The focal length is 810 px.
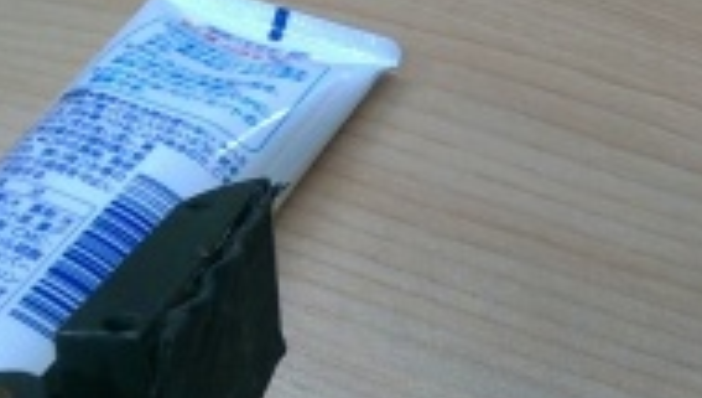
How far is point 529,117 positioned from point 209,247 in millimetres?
113

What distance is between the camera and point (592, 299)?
152 mm

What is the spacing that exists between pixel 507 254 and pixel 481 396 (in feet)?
0.098

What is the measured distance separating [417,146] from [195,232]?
0.096 meters

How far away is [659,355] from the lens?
0.473 ft

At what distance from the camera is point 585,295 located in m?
0.152

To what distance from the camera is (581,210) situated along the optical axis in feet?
0.536

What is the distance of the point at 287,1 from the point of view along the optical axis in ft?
0.672

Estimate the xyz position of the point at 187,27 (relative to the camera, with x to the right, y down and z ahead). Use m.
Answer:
(-0.036, -0.038, 0.187)

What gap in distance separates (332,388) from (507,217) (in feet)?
0.161

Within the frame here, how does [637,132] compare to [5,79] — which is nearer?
[637,132]

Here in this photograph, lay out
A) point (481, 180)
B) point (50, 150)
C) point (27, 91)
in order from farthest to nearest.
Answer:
point (27, 91)
point (481, 180)
point (50, 150)

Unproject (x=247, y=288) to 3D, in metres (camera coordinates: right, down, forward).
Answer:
(-0.011, 0.009, 0.088)

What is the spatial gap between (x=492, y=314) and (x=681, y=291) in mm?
38

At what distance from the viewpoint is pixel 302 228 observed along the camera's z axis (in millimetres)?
166

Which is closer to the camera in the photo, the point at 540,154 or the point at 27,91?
the point at 540,154

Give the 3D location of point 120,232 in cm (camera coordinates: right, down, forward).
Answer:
(-3.6, 0.5, 13.5)

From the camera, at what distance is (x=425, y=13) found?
200 mm

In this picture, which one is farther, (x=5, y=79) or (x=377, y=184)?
(x=5, y=79)

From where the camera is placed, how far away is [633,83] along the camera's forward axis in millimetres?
182

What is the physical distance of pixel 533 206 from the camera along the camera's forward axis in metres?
0.165

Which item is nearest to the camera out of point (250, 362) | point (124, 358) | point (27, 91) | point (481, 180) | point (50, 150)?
point (124, 358)

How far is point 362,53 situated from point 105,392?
123 millimetres
